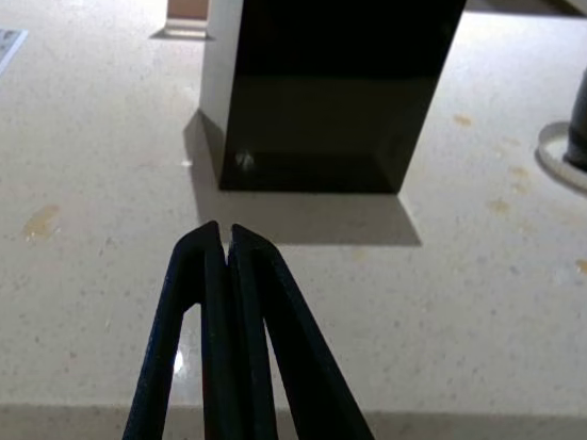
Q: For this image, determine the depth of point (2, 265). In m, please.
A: approx. 0.363 meters
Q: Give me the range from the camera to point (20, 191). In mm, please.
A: approx. 427 millimeters
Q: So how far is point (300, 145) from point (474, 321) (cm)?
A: approx. 15.2 centimeters
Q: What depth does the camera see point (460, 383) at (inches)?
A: approx. 14.4 inches
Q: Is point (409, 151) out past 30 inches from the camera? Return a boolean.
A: false
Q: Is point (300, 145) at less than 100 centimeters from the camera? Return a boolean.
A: true
